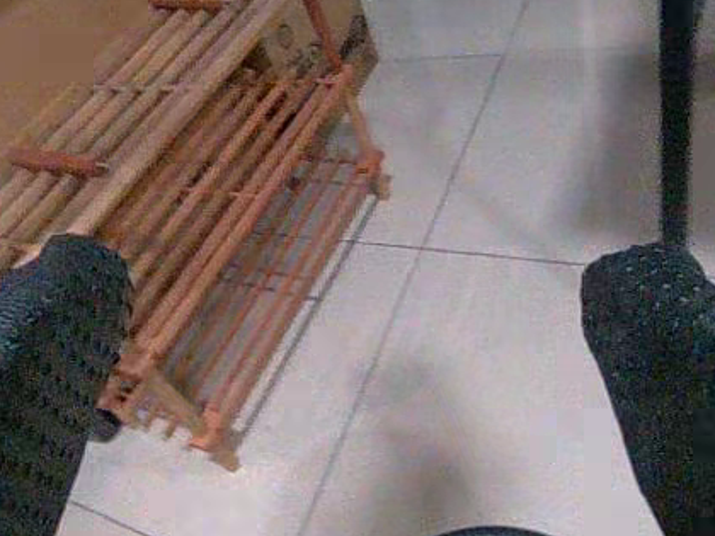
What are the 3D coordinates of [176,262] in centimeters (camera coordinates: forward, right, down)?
(91.6, -24.5, -0.9)

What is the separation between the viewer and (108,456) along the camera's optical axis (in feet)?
3.50

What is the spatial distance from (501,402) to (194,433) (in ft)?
1.31

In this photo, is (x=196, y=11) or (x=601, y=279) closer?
(x=601, y=279)

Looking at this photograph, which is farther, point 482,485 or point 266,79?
point 266,79

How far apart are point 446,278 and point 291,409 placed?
0.30 meters

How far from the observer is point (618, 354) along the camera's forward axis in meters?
0.09

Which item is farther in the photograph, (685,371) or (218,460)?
(218,460)

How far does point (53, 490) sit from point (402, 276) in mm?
1031

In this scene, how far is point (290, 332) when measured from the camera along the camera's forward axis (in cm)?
109.8

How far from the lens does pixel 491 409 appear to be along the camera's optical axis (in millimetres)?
919

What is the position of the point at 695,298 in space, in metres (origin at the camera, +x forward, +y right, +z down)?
(0.078, 0.036, 0.003)

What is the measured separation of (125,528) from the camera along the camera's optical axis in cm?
97.9

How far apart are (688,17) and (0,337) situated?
23.27 inches

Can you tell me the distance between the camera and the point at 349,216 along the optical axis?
1173 mm

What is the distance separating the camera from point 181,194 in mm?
1024

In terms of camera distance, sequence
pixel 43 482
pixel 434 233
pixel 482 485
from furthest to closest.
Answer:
1. pixel 434 233
2. pixel 482 485
3. pixel 43 482

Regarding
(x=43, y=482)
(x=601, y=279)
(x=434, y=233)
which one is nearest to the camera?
(x=43, y=482)

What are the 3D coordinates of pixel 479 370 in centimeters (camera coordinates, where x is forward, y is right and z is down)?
(96.0, 16.2, 13.5)

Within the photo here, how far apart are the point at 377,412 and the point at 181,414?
26.5cm

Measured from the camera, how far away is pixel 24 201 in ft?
2.52

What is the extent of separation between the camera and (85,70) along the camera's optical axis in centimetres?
93.4

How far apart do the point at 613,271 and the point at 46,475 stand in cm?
7.3
